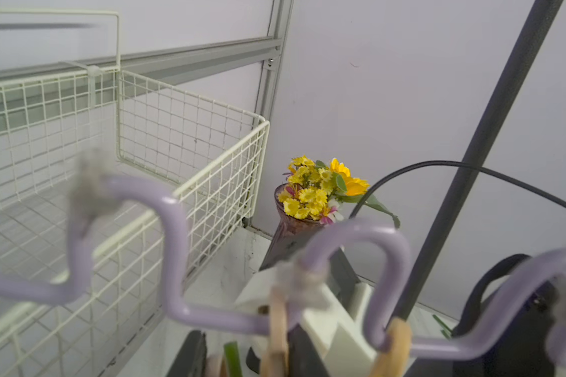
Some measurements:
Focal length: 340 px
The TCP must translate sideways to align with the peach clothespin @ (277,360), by 0.7 centimetres right.
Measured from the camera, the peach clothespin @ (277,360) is 8.5 centimetres away.
